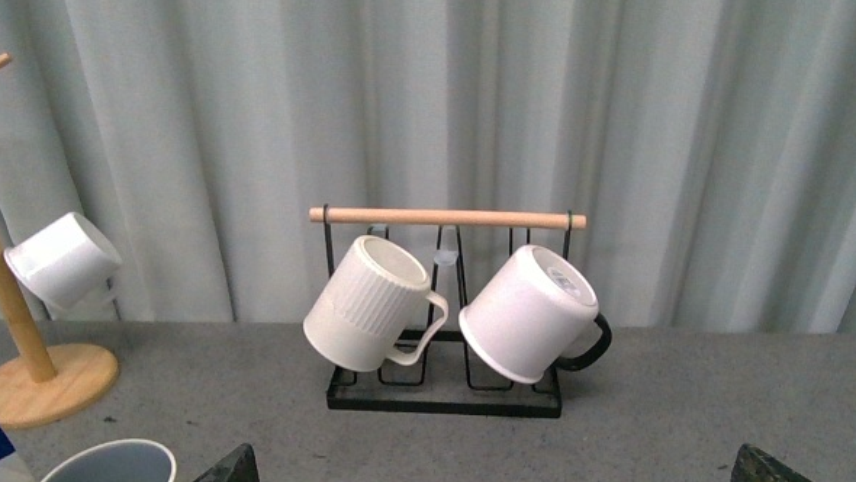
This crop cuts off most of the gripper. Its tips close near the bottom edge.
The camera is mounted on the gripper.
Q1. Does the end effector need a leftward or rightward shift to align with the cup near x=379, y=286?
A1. left

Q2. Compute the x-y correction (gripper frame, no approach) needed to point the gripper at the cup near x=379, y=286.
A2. 56 millimeters to the left and 137 millimeters down

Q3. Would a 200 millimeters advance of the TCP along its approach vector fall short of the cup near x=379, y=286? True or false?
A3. true

